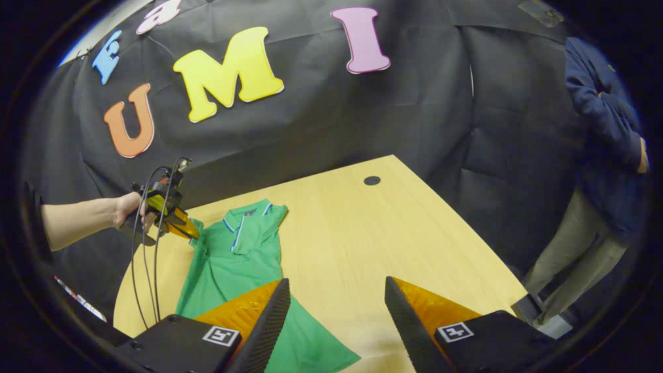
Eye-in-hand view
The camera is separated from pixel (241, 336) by 6.4 centimetres.
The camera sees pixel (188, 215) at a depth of 71.7 centimetres.
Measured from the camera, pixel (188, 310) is 31.0 centimetres away.
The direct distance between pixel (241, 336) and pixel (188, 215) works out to 85.5 centimetres.
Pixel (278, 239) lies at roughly 50.3 centimetres from the camera.
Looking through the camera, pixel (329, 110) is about 65.8 centimetres away.
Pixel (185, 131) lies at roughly 59.5 centimetres from the camera.
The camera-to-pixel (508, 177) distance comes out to 59.5 centimetres.
